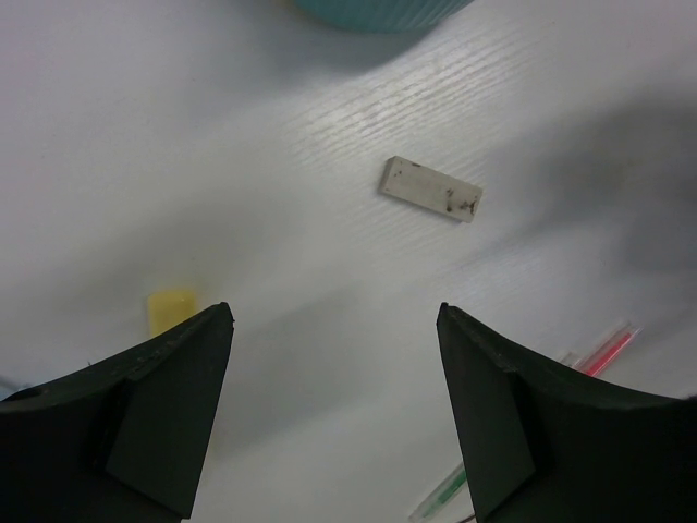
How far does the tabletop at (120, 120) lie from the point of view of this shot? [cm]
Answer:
21.1 cm.
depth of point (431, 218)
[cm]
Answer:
24.5 cm.
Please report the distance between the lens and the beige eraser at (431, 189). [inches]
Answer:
9.2 in.
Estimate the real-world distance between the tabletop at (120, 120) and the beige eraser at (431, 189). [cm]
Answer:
16.4 cm.
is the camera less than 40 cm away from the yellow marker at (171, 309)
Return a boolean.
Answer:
True
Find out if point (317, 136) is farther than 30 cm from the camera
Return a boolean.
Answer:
False
